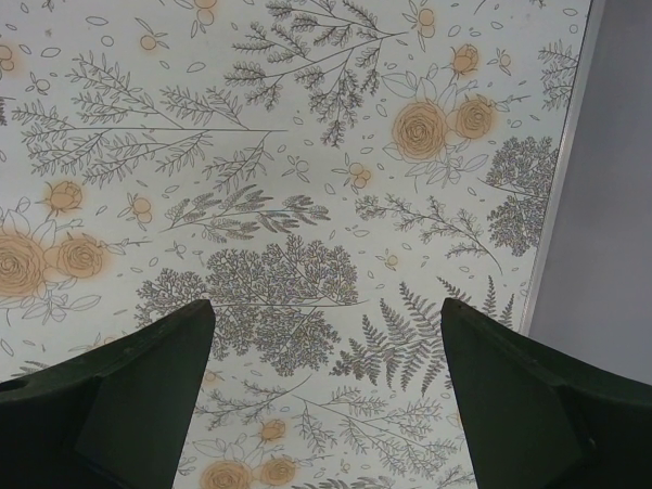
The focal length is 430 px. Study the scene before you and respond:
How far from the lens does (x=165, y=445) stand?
0.10 meters

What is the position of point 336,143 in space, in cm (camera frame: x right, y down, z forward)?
(0.7, -6.7, 28.6)

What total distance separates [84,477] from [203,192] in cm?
22.2

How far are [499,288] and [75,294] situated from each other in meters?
0.31

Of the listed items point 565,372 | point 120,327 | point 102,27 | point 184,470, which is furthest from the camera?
point 184,470

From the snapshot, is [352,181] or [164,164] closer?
[164,164]

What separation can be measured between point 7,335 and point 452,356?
0.29 m

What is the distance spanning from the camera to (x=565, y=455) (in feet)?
0.23

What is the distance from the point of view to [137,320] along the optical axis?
0.29m

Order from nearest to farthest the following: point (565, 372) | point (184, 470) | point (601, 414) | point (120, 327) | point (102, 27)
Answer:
point (601, 414) → point (565, 372) → point (102, 27) → point (120, 327) → point (184, 470)

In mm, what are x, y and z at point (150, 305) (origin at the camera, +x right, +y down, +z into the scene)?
(-119, 41, 288)

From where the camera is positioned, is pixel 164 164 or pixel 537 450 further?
pixel 164 164

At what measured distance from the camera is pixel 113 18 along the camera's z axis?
0.25m

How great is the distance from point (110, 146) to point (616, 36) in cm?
35.4

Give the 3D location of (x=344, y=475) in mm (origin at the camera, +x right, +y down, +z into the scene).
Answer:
(15, 193, 350)

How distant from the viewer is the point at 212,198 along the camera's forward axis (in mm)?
280

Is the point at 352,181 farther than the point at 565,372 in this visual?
Yes

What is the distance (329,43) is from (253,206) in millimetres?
114

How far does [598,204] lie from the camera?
1.042 ft

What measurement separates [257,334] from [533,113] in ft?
0.84

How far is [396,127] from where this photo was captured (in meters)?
0.29

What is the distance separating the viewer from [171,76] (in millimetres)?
259

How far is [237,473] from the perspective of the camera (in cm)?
33.1
